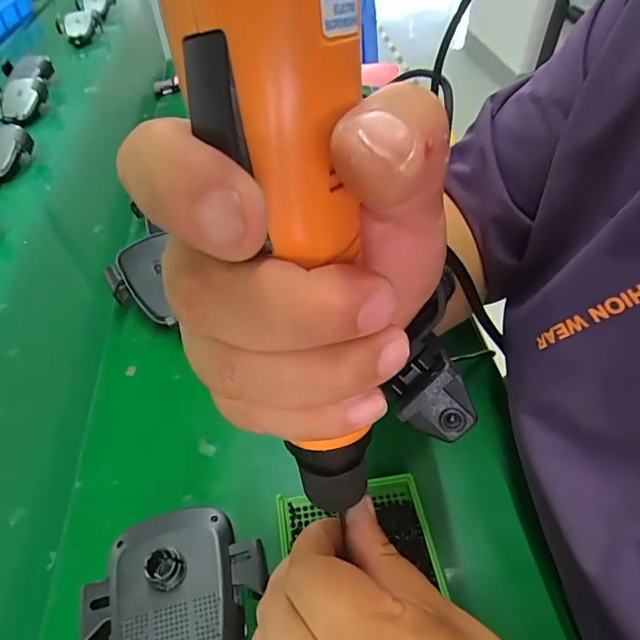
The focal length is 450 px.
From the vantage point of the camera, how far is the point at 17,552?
0.974ft

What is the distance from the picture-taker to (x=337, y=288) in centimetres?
10.8

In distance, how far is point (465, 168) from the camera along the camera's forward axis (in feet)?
0.982

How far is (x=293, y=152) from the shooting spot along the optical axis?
9.8 centimetres

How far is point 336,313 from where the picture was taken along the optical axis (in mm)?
107

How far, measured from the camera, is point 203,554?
0.747 ft

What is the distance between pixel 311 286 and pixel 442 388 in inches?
4.49

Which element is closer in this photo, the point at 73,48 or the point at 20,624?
the point at 20,624

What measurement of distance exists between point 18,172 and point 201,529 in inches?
24.62

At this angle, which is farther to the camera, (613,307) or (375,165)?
(613,307)

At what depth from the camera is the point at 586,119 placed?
0.769ft

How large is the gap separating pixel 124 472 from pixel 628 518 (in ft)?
1.015

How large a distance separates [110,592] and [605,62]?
13.99 inches

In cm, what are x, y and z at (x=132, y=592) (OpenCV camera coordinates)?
(-9.7, 14.1, 21.6)

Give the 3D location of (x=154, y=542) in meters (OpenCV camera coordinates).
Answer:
(-0.091, 0.122, 0.231)

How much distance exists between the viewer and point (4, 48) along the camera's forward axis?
3.029ft

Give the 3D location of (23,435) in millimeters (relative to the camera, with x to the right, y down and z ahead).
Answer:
(-255, 99, 357)

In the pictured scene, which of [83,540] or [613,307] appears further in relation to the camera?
[83,540]

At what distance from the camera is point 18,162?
24.30 inches

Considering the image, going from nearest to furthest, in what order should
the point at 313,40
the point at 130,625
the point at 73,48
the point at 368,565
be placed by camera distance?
the point at 313,40 → the point at 368,565 → the point at 130,625 → the point at 73,48

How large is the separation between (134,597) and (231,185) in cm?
22.7

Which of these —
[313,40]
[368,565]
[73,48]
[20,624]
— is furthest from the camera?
[73,48]

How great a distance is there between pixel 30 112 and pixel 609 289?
85.2 cm
